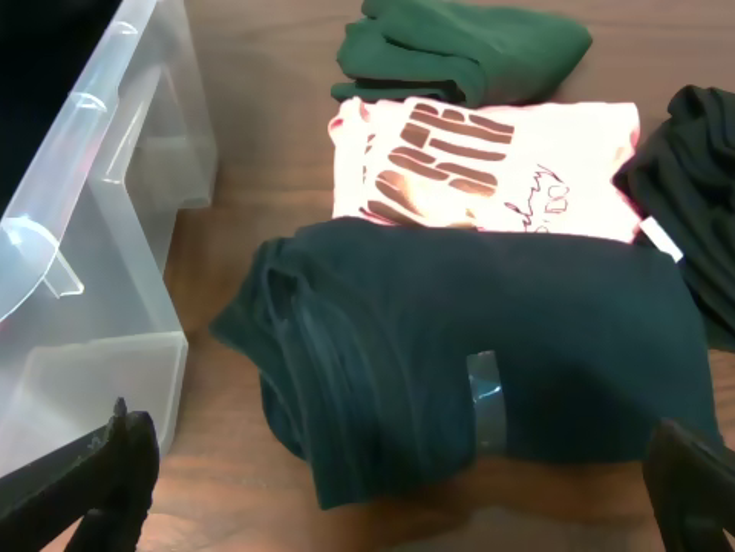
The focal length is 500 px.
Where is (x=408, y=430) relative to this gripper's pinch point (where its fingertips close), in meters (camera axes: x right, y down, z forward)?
(0.010, 0.025, 0.096)

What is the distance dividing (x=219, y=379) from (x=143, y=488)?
0.507ft

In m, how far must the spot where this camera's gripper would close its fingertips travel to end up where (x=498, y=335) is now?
0.117

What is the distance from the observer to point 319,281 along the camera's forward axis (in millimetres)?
226

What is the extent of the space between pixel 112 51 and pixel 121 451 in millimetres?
173

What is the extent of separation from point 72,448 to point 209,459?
0.154 meters

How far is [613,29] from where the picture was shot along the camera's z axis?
1.459 ft

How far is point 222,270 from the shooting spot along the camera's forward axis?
0.289m

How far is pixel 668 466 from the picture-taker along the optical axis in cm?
8.5

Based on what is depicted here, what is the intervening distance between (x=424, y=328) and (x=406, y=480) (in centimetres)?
5.9

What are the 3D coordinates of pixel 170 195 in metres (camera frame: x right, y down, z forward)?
(-0.118, -0.048, 0.306)

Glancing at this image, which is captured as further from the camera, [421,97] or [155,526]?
[421,97]

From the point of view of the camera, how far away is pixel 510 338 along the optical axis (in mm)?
200

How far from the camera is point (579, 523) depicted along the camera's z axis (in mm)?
191

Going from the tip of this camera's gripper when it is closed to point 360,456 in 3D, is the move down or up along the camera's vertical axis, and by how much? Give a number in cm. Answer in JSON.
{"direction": "down", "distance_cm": 3.4}

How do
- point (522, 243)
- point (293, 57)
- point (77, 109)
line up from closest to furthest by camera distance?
point (77, 109) < point (522, 243) < point (293, 57)

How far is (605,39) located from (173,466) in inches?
18.60

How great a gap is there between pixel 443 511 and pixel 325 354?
0.079m

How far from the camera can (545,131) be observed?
0.288 m

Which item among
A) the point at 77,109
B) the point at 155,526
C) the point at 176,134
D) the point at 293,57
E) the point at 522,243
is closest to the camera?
the point at 77,109

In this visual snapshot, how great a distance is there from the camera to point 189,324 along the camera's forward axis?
0.267 meters

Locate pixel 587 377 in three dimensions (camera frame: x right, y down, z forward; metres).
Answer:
(0.087, 0.040, 0.190)

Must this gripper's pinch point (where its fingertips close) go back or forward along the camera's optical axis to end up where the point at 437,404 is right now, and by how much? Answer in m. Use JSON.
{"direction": "forward", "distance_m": 0.099}

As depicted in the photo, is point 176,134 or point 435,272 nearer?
point 435,272

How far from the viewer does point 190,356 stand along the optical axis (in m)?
0.255

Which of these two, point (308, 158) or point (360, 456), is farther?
point (308, 158)

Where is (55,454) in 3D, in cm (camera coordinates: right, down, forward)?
(-4.6, 2.7, 7.6)
